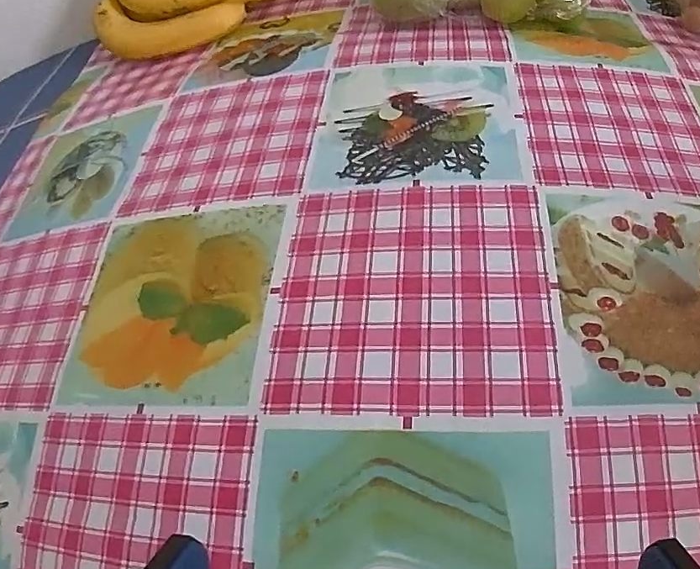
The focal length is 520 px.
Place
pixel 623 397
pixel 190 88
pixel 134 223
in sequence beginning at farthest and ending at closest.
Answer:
1. pixel 190 88
2. pixel 134 223
3. pixel 623 397

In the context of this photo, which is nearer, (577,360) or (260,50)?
(577,360)

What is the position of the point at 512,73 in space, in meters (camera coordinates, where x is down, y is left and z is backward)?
(-0.147, -0.103, -0.318)

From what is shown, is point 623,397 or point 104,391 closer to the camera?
point 623,397

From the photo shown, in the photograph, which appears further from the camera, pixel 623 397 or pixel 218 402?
pixel 218 402

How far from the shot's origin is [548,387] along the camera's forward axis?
19.3cm

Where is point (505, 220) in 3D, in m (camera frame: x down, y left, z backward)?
(-0.033, -0.075, -0.245)

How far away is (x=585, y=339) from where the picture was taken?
203 millimetres

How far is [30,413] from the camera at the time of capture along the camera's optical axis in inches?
9.27

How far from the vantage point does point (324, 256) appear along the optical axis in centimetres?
25.3

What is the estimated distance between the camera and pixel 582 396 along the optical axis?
0.19 meters

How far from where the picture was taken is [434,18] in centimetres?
36.5

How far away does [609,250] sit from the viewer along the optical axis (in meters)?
0.23

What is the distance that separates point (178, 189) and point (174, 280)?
0.239 feet

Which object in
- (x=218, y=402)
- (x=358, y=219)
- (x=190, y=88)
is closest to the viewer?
(x=218, y=402)

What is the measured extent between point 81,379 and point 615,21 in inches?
18.47

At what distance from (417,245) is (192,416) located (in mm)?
130

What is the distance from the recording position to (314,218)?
26.9 cm

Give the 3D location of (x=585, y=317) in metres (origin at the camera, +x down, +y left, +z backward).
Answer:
(0.012, -0.102, -0.209)

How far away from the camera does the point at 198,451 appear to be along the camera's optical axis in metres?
0.21

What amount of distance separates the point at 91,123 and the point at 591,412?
0.42m

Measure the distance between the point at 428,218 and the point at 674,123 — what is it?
0.599 ft

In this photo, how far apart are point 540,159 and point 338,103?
134 mm
